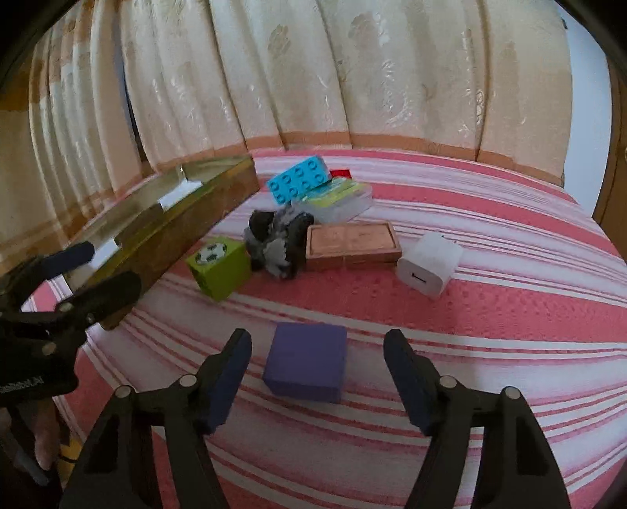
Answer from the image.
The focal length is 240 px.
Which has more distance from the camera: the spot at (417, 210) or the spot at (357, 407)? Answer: the spot at (417, 210)
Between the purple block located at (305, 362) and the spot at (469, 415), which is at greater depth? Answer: the purple block located at (305, 362)
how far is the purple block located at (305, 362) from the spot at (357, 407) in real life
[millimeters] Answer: ~37 mm
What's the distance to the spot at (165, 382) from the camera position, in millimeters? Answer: ~124 mm
